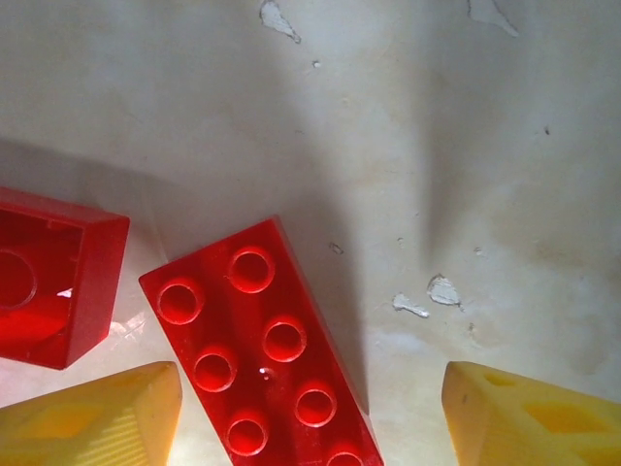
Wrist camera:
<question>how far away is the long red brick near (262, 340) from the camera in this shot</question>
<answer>It's roughly 7.9 cm from the lens.</answer>
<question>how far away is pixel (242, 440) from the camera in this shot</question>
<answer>It's roughly 8.2 cm from the lens.</answer>
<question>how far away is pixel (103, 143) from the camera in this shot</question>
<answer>It's roughly 9.5 cm from the lens.</answer>
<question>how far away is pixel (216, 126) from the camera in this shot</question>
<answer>It's roughly 9.5 cm from the lens.</answer>
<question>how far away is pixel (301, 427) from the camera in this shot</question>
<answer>It's roughly 8.3 cm from the lens.</answer>
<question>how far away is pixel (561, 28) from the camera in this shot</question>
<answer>It's roughly 9.5 cm from the lens.</answer>
